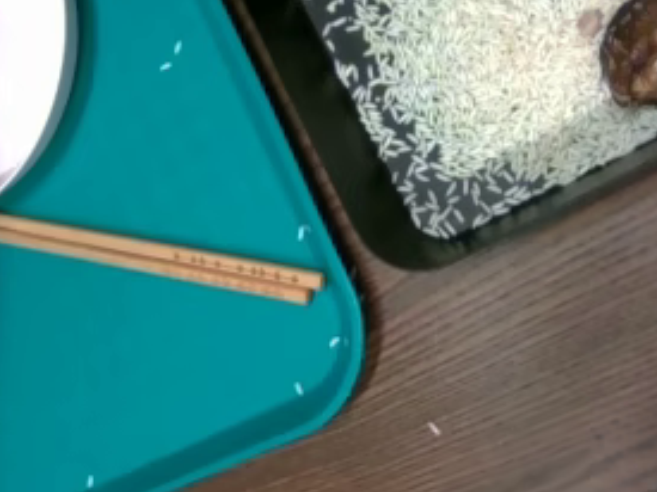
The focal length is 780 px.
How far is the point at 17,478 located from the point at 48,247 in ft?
0.417

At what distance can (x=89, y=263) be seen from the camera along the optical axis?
1.242ft

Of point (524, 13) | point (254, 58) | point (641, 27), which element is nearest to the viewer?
point (641, 27)

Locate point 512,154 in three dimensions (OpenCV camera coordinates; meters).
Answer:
(0.070, -0.035, 0.299)

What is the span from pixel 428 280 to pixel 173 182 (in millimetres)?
127

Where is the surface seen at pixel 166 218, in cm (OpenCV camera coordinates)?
(-7.7, -1.3, 36.1)

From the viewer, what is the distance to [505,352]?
30.9 cm

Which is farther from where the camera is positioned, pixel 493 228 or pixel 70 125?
pixel 70 125

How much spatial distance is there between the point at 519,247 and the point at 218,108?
144mm

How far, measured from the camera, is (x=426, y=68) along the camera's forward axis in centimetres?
31.0

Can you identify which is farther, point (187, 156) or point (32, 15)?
point (32, 15)

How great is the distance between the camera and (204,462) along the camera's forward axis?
0.352 metres

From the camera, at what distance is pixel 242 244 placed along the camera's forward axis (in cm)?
34.6

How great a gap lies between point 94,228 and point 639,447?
25.7 centimetres

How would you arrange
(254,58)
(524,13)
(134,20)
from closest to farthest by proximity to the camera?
(524,13) < (254,58) < (134,20)

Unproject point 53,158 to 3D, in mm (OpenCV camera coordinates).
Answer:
(-139, -44, 384)

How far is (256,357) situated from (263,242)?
0.169 feet

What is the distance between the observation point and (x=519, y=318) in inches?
12.05

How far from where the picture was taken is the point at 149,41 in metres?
0.358

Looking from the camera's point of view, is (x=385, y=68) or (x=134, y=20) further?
(x=134, y=20)

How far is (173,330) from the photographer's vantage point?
363 mm

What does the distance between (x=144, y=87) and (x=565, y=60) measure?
188 millimetres

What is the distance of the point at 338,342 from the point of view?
331 mm
